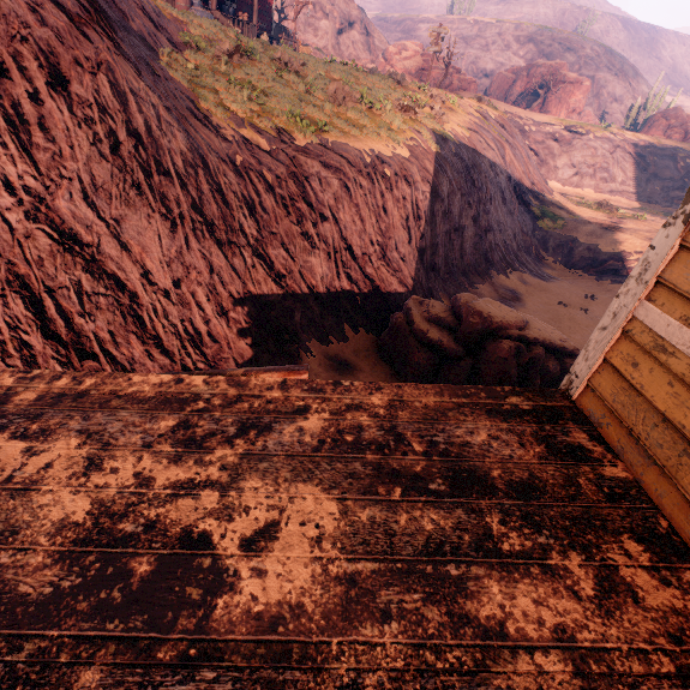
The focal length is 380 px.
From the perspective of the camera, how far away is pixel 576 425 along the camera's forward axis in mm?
2621

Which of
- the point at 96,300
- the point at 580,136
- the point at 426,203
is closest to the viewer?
the point at 96,300

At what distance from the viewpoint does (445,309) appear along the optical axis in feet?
34.1

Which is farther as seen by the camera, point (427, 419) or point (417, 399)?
point (417, 399)

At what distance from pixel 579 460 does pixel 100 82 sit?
31.2 feet

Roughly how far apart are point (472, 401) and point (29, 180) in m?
8.12

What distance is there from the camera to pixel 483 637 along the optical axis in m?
1.51

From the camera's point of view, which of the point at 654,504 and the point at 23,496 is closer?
the point at 23,496

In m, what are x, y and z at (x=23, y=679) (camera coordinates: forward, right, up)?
(1.30, -1.16, -1.20)

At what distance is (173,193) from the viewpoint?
8149 mm

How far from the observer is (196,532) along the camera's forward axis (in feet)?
5.90

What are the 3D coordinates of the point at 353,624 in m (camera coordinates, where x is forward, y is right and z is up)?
(1.52, 0.03, -1.14)

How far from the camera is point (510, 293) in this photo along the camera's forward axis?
16745mm

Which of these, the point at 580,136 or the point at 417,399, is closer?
the point at 417,399

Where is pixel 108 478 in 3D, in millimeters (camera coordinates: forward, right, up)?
(2017, -1284, -725)

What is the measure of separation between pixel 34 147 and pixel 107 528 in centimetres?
776

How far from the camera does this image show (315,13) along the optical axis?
38.9m

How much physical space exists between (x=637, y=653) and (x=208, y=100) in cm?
1286

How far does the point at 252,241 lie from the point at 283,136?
12.5 ft

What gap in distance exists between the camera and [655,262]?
2358 millimetres

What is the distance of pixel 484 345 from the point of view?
9.75 meters

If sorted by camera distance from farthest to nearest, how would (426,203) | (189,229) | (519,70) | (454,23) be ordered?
1. (454,23)
2. (519,70)
3. (426,203)
4. (189,229)

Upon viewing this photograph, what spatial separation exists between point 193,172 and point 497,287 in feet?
42.6
